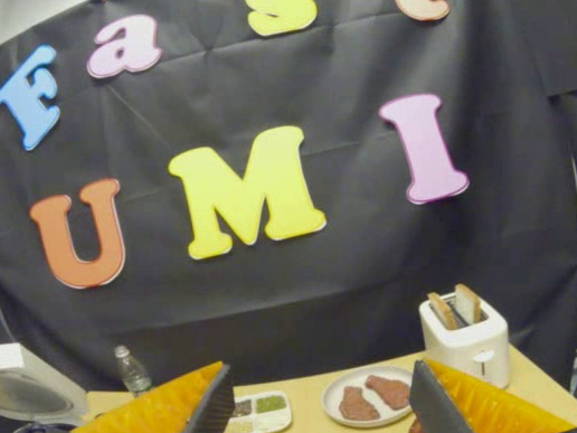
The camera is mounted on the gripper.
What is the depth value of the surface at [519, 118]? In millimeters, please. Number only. 842
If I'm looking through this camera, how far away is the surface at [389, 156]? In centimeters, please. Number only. 87.6
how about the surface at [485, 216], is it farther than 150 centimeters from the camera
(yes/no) no
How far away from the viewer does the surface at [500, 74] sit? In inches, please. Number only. 33.5
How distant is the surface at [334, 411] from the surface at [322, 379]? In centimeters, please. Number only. 14.5
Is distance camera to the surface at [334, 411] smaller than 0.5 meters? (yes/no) no
